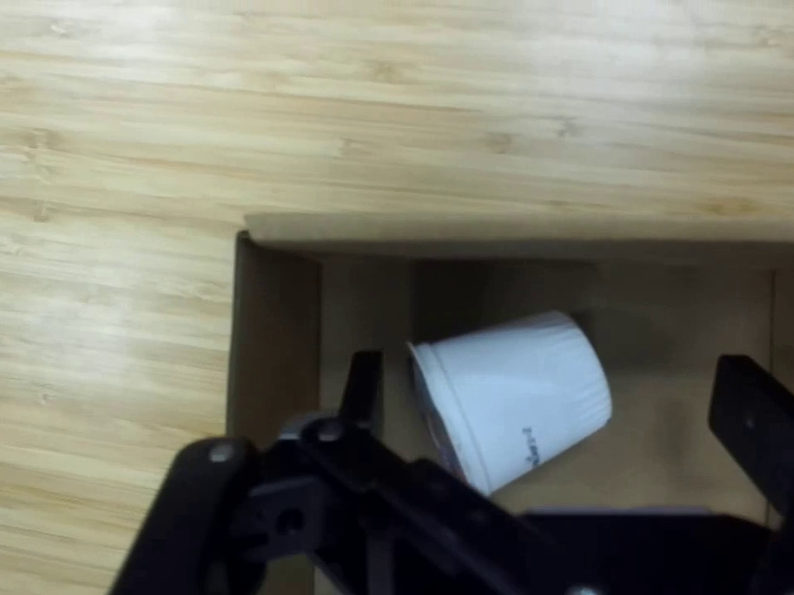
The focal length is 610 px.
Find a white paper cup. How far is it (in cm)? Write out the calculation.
Location: (514, 393)
Opposite edges: (495, 327), (533, 467)
Apparent size = √((533 - 495)² + (467 - 327)²) = 145 px
Physical size ≈ 3.9 cm
Distance from the camera = focal length × physical size / apparent size = 610 × 3.9 / 145 = 16.4 cm
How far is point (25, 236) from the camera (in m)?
0.222
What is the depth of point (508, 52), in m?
0.200
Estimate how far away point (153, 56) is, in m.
0.216
